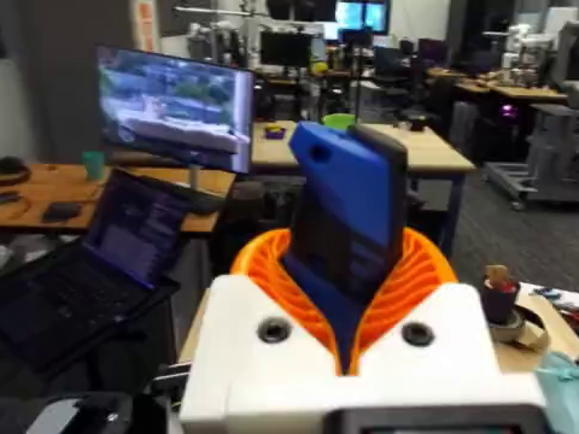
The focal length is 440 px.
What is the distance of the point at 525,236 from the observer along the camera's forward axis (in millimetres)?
3296

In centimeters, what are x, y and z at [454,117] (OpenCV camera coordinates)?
(212.1, -128.5, 550.5)

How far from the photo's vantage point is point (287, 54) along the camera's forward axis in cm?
569.0

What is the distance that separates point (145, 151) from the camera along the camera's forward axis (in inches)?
68.31

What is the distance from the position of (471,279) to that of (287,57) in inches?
158.81

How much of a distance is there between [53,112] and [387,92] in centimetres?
437.2

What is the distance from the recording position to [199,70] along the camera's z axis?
5.021 ft

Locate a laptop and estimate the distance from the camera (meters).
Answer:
[83,271], 1.039 meters

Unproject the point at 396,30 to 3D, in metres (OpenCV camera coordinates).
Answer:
(1.553, -2.715, 6.271)

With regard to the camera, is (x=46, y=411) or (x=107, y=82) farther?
(x=107, y=82)

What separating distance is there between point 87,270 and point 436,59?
246.46 inches

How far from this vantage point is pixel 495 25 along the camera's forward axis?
6.085 metres

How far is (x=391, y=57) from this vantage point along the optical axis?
19.969 feet

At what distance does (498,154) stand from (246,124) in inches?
167.97

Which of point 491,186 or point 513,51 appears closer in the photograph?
point 491,186

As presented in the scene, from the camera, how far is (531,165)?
410.8 cm

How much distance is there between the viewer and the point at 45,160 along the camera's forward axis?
3.436 meters

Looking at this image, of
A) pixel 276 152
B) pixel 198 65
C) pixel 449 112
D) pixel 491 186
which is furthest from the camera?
pixel 449 112
